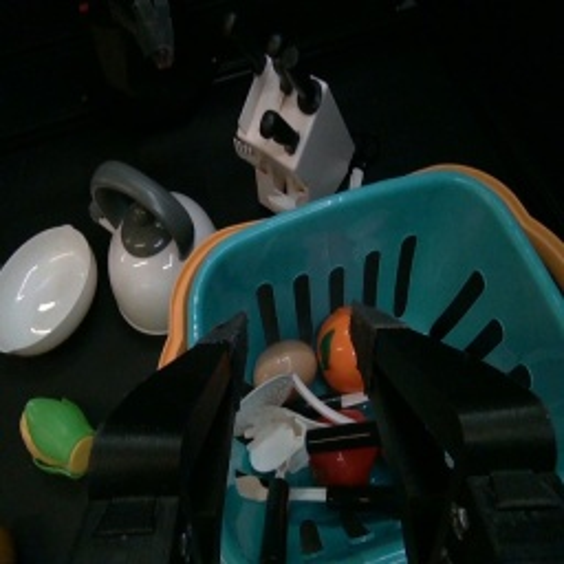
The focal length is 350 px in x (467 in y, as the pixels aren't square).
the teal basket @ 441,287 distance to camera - 29 centimeters
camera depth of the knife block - 32 centimeters
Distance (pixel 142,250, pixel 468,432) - 31 centimeters
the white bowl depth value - 38 centimeters
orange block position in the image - orange block not visible
